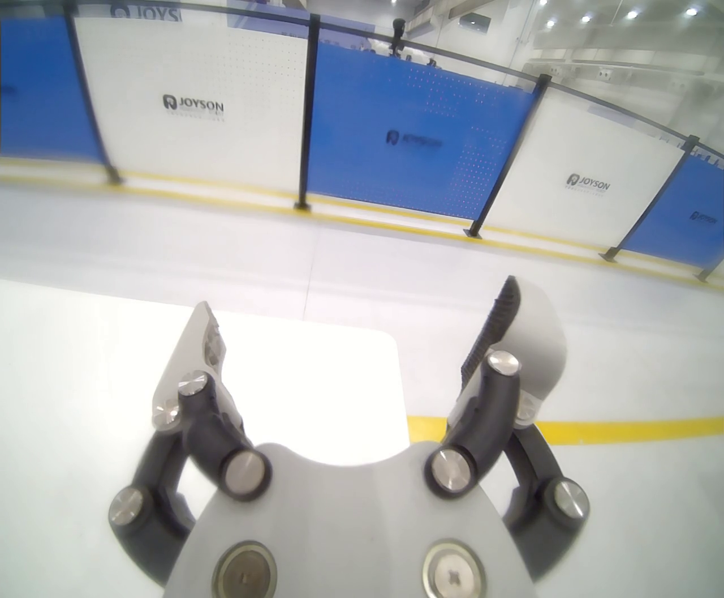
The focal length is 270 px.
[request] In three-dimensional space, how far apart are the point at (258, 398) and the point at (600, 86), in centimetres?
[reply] My estimate is 269.8 centimetres.
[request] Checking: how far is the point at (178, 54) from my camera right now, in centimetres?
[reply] Depth: 150.6 centimetres.
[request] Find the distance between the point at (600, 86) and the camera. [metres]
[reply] It's roughly 1.663 metres from the lens.
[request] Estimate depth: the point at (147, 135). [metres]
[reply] The depth is 1.797 metres.
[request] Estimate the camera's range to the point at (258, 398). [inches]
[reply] Estimated at 14.6 inches.
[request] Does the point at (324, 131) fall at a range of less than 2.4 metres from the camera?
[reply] yes
